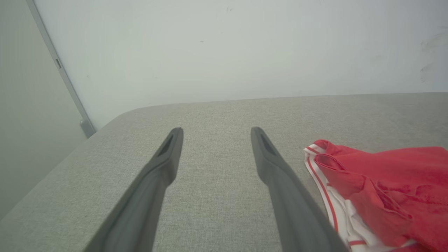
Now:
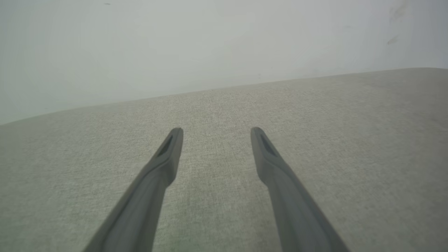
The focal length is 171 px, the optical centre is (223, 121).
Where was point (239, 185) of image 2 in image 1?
[280, 137]
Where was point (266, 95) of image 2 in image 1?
[301, 102]
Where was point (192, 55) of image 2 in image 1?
[251, 74]
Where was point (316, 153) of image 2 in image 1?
[322, 130]
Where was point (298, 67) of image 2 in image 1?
[334, 85]
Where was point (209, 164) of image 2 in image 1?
[266, 129]
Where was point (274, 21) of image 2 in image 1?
[314, 51]
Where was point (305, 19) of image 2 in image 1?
[340, 49]
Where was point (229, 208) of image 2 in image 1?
[275, 143]
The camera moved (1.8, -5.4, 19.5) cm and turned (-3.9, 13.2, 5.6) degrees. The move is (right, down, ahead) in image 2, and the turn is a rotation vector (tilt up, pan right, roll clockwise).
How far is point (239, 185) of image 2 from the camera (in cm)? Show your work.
Same point in image 1: (280, 137)
Lens distortion: small
With the camera's turn undone = (280, 137) rotated by (3.9, -13.2, -5.6) degrees = (239, 121)
Shift in y = 121 - 185 = -64 px
Pixels from centre = 121 - 121 = 0 px
Depth = (focal length * move down - pixels from centre * move ahead) / shift = (171 * (-5.4) - 0 * 19.5) / (-64) = (-923.4 - 0) / (-64) = -923.4 / (-64) = 14.4 cm
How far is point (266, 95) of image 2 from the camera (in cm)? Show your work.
Same point in image 1: (301, 102)
Lens distortion: small
With the camera's turn undone = (301, 102) rotated by (3.9, -13.2, -5.6) degrees = (255, 87)
Shift in x = 255 - 266 = -11 px
Pixels from centre = 255 - 223 = 32 px
Depth = (focal length * move right - pixels from centre * move ahead) / shift = (171 * 1.8 - 32 * 19.5) / (-11) = (307.8 - 624) / (-11) = -316.2 / (-11) = 28.7 cm
